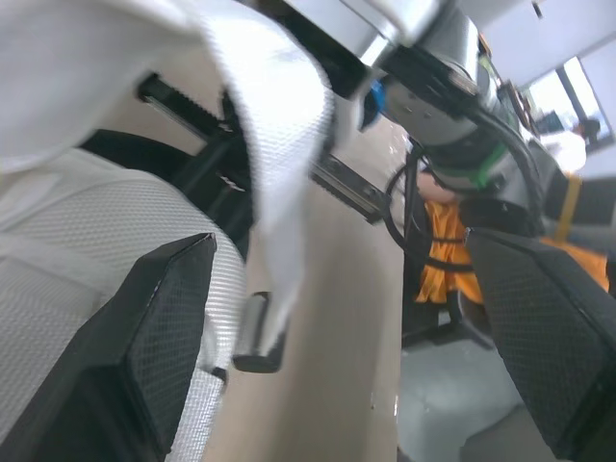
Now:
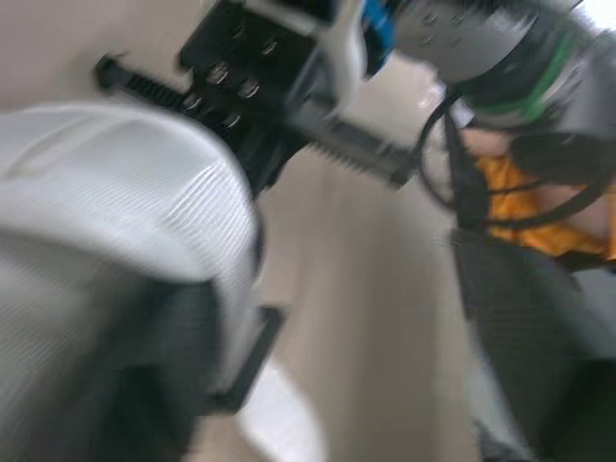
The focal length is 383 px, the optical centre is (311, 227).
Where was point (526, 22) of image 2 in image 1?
[481, 109]
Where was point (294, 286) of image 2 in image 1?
[266, 290]
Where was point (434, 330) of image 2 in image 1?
[374, 346]
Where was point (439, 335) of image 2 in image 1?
[378, 351]
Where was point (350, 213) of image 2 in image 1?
[319, 235]
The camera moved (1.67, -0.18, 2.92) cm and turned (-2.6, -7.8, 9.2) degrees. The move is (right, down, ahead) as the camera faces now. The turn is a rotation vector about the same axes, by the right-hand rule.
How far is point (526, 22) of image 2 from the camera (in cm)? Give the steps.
Same point in image 1: (481, 109)
Lens distortion: small
Corrected for the turn = (481, 109) rotated by (2.6, 7.8, -9.2) degrees = (526, 48)
Shift in y = 48 - 22 = 26 px
Pixels from centre = 48 - 227 = -179 px
Depth = (focal length * move down - pixels from centre * move ahead) / shift = (383 * (-0.18) - (-179) * 2.92) / 26 = (-68.94 - (-522.68)) / 26 = 453.74 / 26 = 17.5 cm
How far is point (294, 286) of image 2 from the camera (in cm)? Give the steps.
Same point in image 1: (266, 290)
Lens distortion: small
Corrected for the turn = (266, 290) rotated by (2.6, 7.8, -9.2) degrees = (327, 274)
Shift in x = 327 - 294 = 33 px
Pixels from centre = 327 - 311 = 16 px
Depth = (focal length * move right - pixels from centre * move ahead) / shift = (383 * 1.67 - 16 * 2.92) / 33 = (639.61 - 46.72) / 33 = 592.89 / 33 = 18.0 cm
